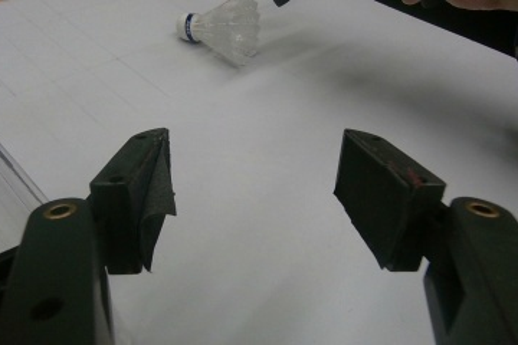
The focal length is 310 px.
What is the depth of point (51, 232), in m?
0.065
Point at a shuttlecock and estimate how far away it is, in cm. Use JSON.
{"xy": [225, 28], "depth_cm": 27.4}
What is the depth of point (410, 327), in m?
0.163
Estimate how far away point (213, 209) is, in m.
0.194
